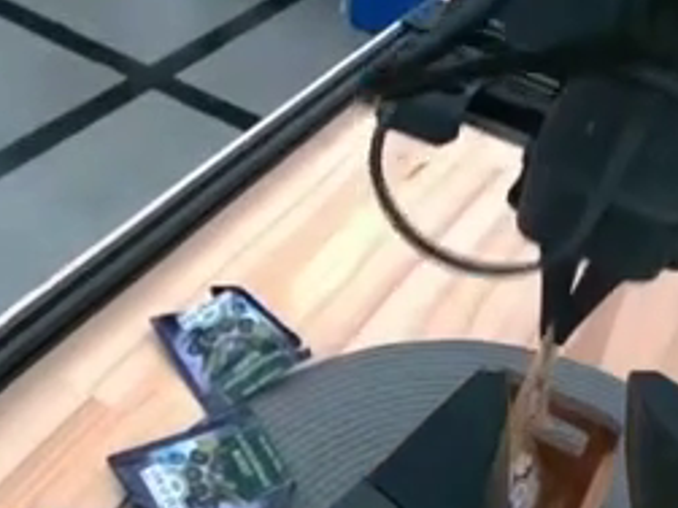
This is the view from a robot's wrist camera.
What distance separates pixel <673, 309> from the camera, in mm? The camera is 561 mm from pixel <673, 309>.
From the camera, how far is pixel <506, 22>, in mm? Maybe 215 mm.
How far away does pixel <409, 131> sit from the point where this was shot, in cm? That's 31.6 cm.
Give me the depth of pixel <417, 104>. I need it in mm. About 308 mm.
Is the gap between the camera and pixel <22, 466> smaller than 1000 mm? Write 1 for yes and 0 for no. 1
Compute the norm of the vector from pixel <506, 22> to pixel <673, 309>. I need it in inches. Roughly 15.9 in in a straight line.
